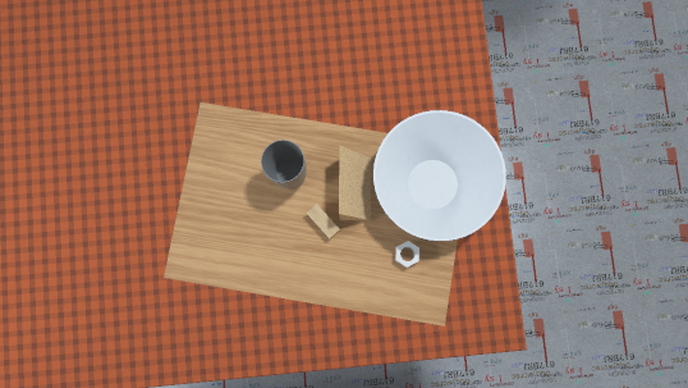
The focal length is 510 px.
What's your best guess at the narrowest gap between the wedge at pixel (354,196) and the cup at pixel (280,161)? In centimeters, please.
5.4

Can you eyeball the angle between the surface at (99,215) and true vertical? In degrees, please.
90

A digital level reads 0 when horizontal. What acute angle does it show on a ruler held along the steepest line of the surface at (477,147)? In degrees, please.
53

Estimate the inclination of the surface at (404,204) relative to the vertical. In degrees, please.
37

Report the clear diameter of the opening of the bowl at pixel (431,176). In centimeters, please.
20.4

